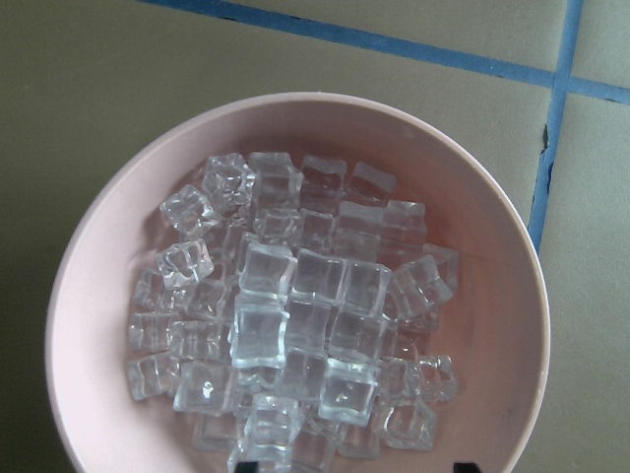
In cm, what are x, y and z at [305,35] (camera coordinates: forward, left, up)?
(27.4, 0.6, 12.0)

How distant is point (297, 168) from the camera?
0.232 metres

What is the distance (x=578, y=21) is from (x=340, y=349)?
0.846ft

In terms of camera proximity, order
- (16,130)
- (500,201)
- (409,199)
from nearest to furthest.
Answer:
1. (500,201)
2. (409,199)
3. (16,130)

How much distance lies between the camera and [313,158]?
23.3cm

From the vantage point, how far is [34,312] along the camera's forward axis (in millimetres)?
264

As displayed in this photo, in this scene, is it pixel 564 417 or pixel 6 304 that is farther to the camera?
pixel 564 417

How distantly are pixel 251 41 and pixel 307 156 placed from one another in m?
0.091

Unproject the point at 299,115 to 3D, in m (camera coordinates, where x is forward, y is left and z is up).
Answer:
(0.192, 0.007, 0.050)

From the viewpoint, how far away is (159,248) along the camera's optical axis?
224 millimetres

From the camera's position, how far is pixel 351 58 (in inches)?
10.92

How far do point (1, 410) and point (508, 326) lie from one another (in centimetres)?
28.4

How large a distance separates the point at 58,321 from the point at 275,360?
3.78 inches

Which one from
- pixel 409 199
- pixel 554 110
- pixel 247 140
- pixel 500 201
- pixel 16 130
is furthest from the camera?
pixel 554 110

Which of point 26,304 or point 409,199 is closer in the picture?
point 409,199

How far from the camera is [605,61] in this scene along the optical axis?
0.965ft

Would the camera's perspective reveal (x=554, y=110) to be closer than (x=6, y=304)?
No

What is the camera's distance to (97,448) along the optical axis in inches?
7.35

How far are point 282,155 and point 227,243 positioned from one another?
0.052 metres

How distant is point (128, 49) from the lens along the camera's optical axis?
0.264 m

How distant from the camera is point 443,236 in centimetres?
23.6

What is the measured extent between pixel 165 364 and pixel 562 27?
0.311 metres

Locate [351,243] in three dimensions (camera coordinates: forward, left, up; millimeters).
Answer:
(226, -18, -4)
